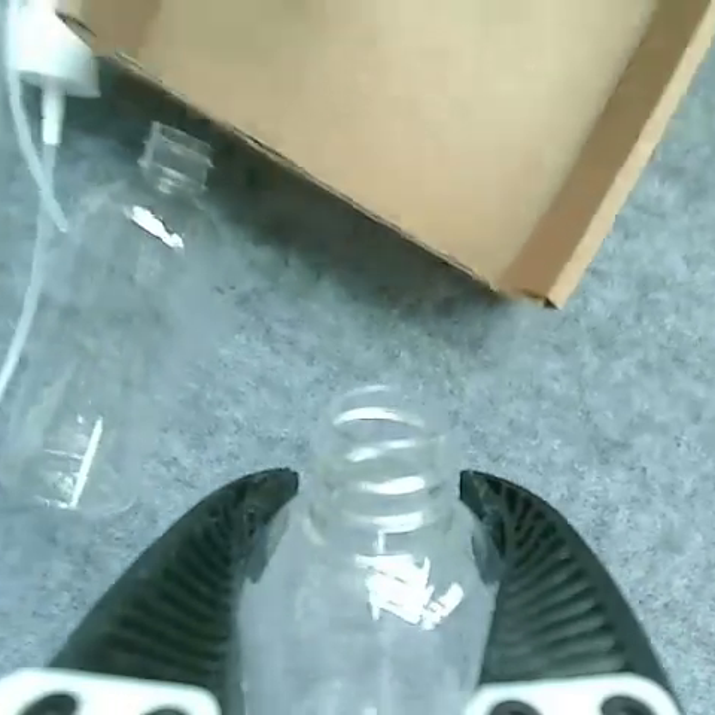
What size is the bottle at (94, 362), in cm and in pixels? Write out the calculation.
True span ≈ 12.9 cm
Edges: (55, 505), (160, 125)
Span in pixels = √((160 − 55)² + (505 − 125)²) = 394 px
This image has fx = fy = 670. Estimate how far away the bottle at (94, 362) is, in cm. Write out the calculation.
Depth = focal length × true span ÷ span in pixels = 670 × 12.9 ÷ 394 = 21.9 cm
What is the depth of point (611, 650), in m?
0.079
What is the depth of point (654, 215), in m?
0.232
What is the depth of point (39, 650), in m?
0.232
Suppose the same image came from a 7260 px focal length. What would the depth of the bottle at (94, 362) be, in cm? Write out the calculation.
Depth = focal length × true span ÷ span in pixels = 7260 × 12.9 ÷ 394 = 237.7 cm
